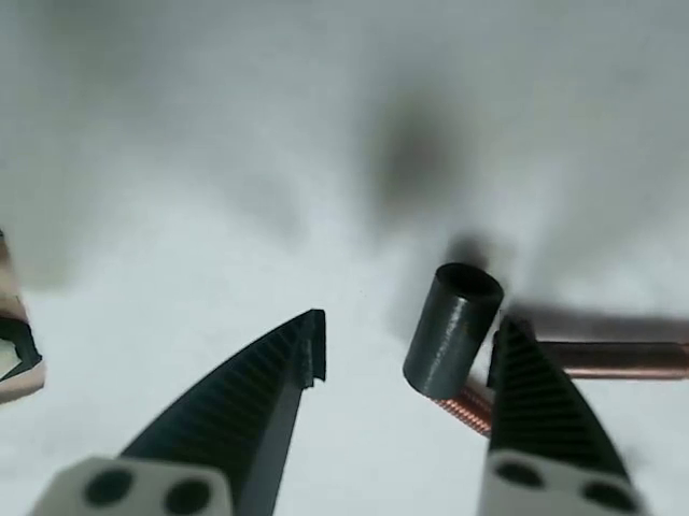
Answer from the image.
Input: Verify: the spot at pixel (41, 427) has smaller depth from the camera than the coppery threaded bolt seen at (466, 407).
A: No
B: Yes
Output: A
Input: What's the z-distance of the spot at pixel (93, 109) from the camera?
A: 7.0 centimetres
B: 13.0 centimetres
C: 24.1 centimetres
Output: B
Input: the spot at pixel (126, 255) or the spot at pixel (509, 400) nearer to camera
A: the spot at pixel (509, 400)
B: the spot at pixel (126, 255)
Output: A
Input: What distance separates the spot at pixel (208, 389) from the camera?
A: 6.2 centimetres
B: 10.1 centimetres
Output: B
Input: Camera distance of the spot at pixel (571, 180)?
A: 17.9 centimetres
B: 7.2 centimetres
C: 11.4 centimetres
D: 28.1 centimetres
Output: C
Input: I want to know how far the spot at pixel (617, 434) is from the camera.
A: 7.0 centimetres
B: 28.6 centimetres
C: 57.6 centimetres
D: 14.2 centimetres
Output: D
